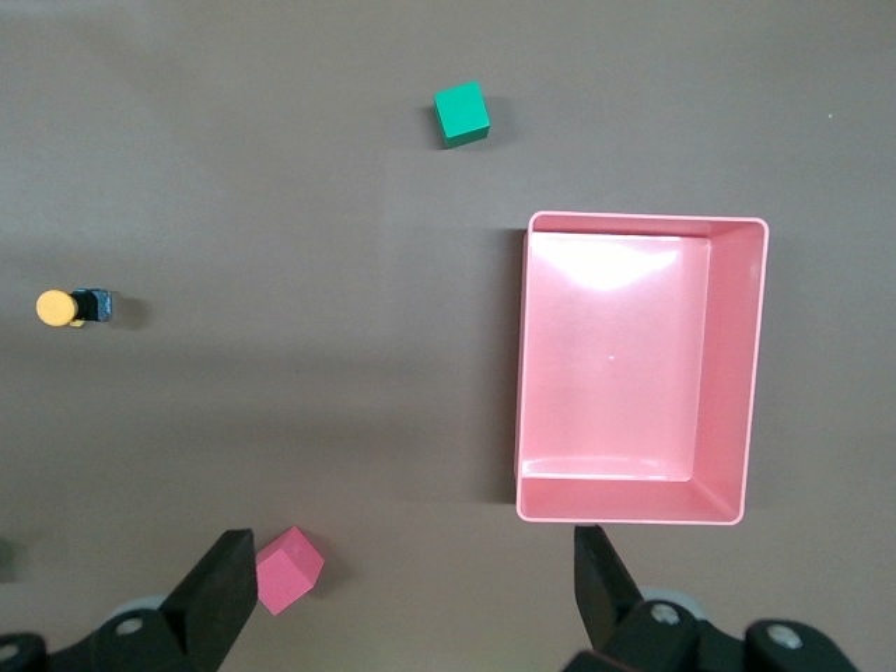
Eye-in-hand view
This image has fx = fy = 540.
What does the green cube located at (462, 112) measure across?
5 centimetres.

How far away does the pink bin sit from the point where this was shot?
65 centimetres.

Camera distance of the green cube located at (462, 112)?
58 centimetres.

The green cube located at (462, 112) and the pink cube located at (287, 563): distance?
54 centimetres.

